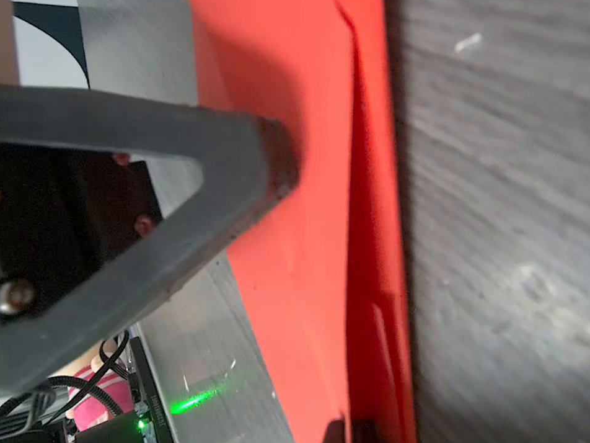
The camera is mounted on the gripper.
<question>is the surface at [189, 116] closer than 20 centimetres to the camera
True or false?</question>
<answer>True</answer>
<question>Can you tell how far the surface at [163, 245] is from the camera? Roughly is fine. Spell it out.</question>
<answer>Nine centimetres</answer>
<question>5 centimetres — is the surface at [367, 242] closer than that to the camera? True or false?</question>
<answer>False</answer>
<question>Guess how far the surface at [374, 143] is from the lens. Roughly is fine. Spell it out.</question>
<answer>Seven centimetres</answer>
